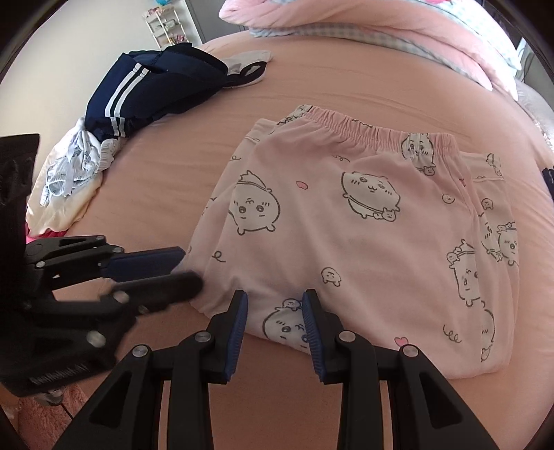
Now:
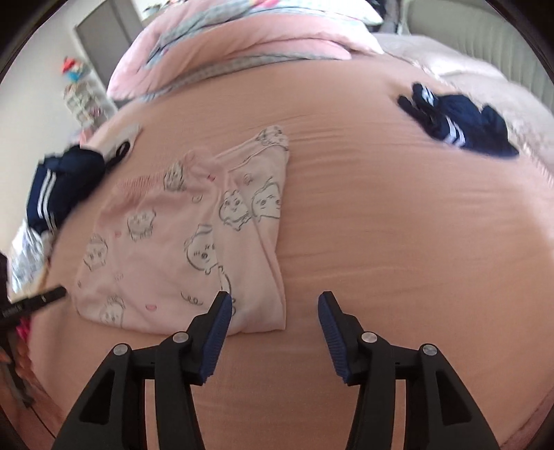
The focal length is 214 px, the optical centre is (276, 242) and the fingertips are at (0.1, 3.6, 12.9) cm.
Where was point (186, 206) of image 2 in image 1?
[436, 202]
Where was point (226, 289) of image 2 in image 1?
[490, 331]
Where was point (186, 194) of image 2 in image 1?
[434, 185]
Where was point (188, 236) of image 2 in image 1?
[450, 248]
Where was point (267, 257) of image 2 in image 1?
[514, 308]
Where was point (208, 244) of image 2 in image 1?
[470, 268]
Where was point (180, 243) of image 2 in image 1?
[442, 254]
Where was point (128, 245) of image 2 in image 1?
[344, 219]
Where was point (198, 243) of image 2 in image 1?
[466, 265]
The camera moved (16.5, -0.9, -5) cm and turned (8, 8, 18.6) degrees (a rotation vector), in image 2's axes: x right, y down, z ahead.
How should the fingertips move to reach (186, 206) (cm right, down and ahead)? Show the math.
Same point in image 1: (436, 202)
Lens distortion: too large to triangulate
Estimated depth ≈ 17.7 cm
Right of the camera ≈ -8.1 cm
Down from the camera ≈ -3.2 cm
From the fingertips = (right, down, depth) - fingertips = (-8.1, -3.2, 17.7) - (0.1, 3.6, 12.9) = (-8.2, -6.8, 4.8) cm
Would the fingertips close on that exact spot? no
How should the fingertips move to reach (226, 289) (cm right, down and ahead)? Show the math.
Same point in image 1: (490, 331)
Lens distortion: too large to triangulate
Estimated depth ≈ 13.6 cm
Right of the camera ≈ -3.3 cm
Down from the camera ≈ 3.1 cm
From the fingertips = (right, down, depth) - fingertips = (-3.3, 3.1, 13.6) - (0.1, 3.6, 12.9) = (-3.4, -0.5, 0.7) cm
Would the fingertips close on that exact spot? maybe
